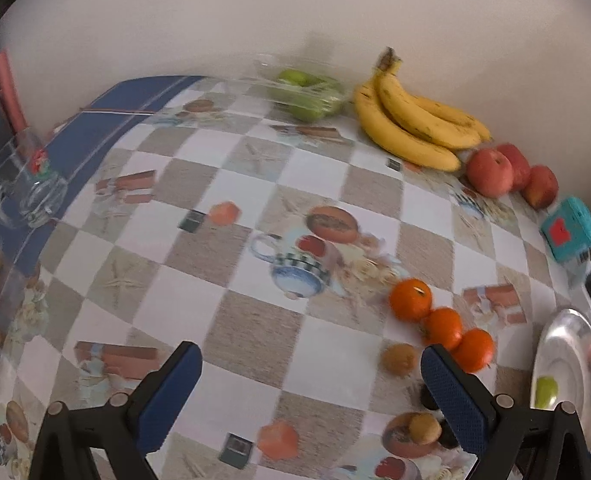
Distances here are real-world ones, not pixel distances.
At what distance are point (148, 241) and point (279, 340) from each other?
0.507 ft

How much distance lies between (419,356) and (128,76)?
761 millimetres

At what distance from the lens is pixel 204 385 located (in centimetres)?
16.3

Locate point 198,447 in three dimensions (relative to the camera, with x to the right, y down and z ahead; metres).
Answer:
(-0.072, 0.144, 0.136)

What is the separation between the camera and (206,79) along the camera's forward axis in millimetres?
421

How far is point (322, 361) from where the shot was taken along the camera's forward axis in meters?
0.18

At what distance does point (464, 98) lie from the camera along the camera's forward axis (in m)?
0.33

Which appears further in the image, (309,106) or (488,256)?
(309,106)

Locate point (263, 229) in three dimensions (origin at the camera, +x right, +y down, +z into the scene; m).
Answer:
(-0.029, -0.010, 0.242)

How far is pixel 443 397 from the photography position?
0.08 metres

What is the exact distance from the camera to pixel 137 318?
0.606ft

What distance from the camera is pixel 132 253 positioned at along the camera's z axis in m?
0.22

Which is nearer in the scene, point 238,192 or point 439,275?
point 439,275

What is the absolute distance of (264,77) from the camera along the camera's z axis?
0.39 meters

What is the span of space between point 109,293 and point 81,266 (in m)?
0.06

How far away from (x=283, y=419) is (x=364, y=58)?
482 mm

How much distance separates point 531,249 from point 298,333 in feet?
1.13

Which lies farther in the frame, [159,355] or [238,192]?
[238,192]

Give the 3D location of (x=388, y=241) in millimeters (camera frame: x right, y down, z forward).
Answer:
(90, 0, 244)

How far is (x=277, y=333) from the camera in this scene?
19.1 centimetres

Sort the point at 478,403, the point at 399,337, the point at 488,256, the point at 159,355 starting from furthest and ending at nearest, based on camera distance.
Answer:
the point at 488,256
the point at 399,337
the point at 159,355
the point at 478,403

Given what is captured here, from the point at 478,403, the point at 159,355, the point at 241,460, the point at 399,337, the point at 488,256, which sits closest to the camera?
the point at 478,403

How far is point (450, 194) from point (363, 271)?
0.18 m
